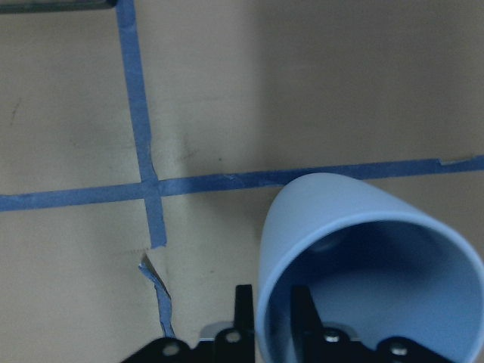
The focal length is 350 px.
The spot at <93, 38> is 0.0 inches above the table.
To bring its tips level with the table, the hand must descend 2.5 inches.
